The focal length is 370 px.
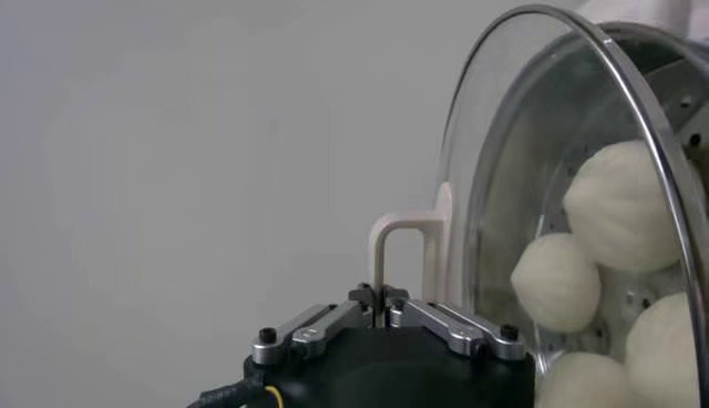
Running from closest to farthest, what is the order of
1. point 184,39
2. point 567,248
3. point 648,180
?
point 648,180
point 567,248
point 184,39

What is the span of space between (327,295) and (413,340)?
0.38 meters

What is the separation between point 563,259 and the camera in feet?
0.88

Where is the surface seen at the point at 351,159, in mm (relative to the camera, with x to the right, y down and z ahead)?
(-9, -67, 507)

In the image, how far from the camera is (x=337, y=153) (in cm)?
50.7

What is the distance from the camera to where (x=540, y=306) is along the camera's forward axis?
27.5 centimetres

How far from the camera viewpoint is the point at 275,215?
1.695 feet

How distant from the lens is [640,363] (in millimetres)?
174

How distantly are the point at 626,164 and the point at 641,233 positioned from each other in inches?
1.62

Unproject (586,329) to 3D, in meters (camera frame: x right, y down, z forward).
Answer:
(0.173, 0.093, 0.273)

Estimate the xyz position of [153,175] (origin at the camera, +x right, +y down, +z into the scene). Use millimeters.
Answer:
(-291, -45, 515)

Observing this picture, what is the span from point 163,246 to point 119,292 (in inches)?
3.88

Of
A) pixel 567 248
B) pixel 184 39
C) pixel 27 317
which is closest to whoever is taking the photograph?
pixel 567 248

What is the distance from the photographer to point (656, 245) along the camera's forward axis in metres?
0.20

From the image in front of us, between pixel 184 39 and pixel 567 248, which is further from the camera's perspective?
pixel 184 39

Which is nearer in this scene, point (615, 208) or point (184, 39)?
point (615, 208)

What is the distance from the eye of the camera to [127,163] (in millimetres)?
513

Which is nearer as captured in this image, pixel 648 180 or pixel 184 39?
pixel 648 180

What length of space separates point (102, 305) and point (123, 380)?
120 millimetres

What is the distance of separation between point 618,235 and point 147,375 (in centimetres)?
62.4

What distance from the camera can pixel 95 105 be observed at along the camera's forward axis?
0.51m

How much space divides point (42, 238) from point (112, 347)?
189 millimetres

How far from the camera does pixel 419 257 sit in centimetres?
52.1
